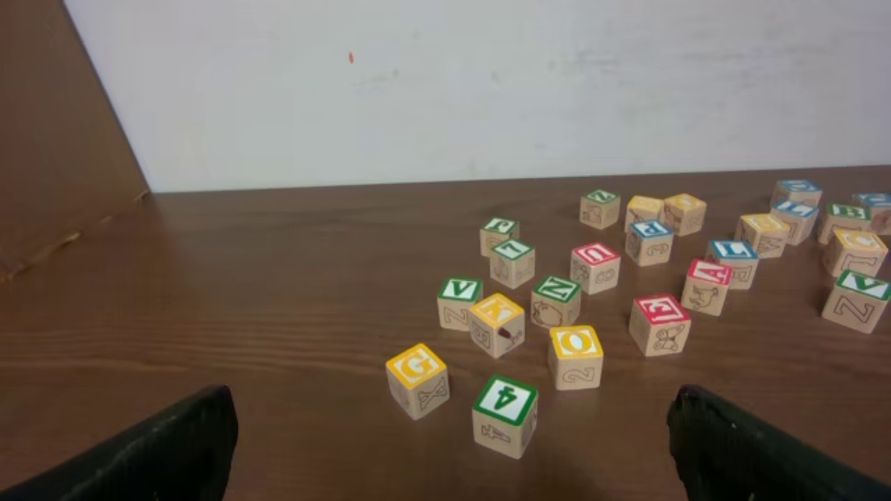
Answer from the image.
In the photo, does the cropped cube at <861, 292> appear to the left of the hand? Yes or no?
no
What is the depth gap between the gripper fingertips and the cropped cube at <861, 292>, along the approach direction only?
20.0 cm
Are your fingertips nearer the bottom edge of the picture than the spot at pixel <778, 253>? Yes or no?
yes
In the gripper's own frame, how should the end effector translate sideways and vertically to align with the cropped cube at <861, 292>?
right 29.0 cm; down 9.3 cm
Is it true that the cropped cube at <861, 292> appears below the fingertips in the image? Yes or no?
no
